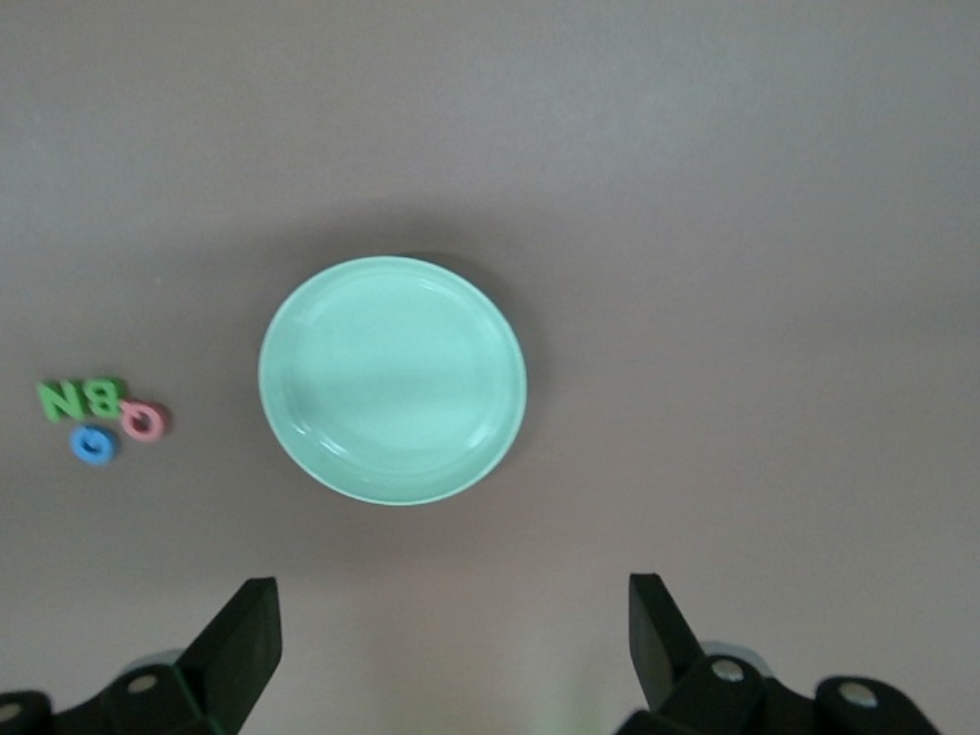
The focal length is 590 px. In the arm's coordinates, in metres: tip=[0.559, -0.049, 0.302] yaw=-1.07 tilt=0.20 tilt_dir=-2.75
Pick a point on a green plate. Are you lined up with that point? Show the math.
Green plate: at (394, 380)
Spot straight below the gripper: (483, 328)
Gap right in the picture ≈ -0.070 m
Gap up in the picture ≈ -0.042 m
Picture right, in the arm's axes = (cos(yaw), sin(yaw)) = (cos(-1.07), sin(-1.07)) = (0.480, -0.877)
Picture up, in the arm's axes = (-sin(yaw), cos(yaw)) = (0.877, 0.480)
Move = gap right × picture right + gap up × picture up = -0.070 × (0.480, -0.877) + (-0.042) × (0.877, 0.480) = (-0.070, 0.041) m
Goal = tip + move = (0.559, -0.049) + (-0.070, 0.041) = (0.489, -0.008) m
Distance to move = √((-0.070)² + 0.041²) = 0.081 m
Lined up (within 0.02 m)? 0.081 ≥ 0.02, so no
